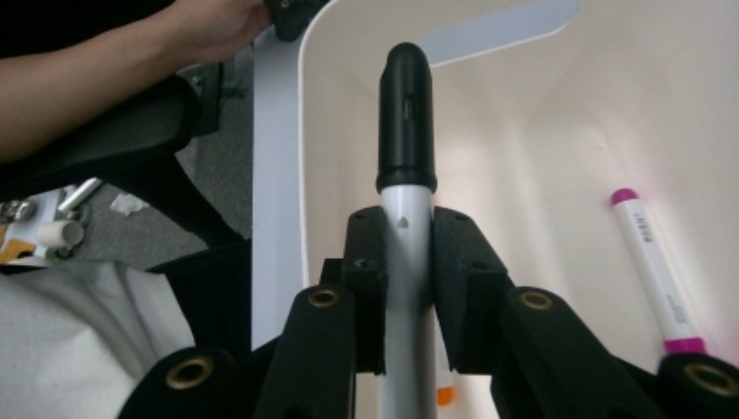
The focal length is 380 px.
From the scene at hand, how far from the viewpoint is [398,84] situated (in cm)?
11.8

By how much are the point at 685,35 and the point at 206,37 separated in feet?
1.076

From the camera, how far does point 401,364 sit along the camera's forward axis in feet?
0.290

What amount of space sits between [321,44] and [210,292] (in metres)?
0.324

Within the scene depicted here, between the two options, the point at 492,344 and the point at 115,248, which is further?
the point at 115,248

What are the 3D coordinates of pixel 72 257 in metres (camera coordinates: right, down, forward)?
(-0.997, 0.160, 1.261)

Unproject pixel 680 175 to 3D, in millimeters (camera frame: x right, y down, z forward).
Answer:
(175, -19, 211)

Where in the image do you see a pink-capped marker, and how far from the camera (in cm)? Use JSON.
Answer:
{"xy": [656, 280], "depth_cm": 20.8}

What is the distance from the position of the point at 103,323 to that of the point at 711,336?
447 millimetres

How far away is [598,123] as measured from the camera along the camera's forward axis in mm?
250

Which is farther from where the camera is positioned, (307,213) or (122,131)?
(122,131)

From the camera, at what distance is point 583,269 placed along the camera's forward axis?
22.7 cm

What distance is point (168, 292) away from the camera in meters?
0.404

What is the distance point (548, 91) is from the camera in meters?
0.240

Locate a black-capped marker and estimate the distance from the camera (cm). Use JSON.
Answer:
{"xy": [405, 131], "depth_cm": 11.0}

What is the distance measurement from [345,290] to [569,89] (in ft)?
0.758

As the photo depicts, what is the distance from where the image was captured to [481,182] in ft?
0.883

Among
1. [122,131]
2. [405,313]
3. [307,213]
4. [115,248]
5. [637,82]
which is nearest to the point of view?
[405,313]

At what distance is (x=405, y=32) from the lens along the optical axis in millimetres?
191
